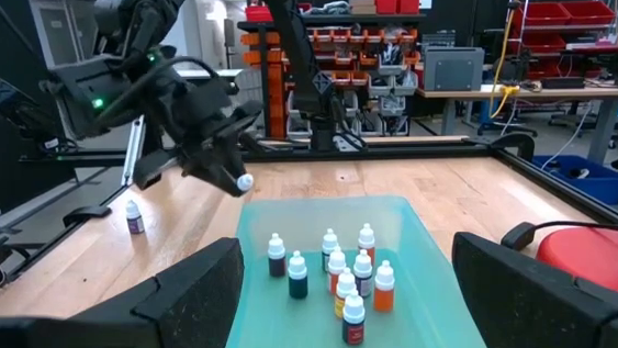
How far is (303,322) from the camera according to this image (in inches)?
12.52

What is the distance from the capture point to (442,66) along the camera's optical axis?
207.2 cm

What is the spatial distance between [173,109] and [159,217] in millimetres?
196

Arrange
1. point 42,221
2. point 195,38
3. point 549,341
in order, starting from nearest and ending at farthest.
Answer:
point 549,341 → point 42,221 → point 195,38

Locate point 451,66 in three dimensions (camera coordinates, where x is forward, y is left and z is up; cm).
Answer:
(206.6, -83.3, 62.7)

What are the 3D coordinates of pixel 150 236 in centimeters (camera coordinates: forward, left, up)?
(47.0, 21.0, -8.3)

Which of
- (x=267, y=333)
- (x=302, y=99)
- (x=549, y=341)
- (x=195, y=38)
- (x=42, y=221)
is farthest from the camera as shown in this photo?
(x=195, y=38)

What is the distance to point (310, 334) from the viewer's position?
0.305 meters

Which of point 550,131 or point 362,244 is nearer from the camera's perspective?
point 362,244

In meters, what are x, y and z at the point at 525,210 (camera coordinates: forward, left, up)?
(0.502, -0.312, -0.052)

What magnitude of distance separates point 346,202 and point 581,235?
0.261 meters

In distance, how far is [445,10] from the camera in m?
3.426

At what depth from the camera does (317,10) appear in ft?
6.885

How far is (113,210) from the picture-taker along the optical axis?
549 mm

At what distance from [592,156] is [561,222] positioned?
2.738 metres

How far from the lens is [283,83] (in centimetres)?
241.6

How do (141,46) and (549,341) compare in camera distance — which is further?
(141,46)

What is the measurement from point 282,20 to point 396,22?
1.615 m

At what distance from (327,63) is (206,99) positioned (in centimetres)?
191.4

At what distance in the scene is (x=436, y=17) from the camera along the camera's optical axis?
3.443 meters

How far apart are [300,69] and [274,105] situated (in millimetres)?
1888

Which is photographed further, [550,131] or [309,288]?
[550,131]

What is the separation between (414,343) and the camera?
28.9cm
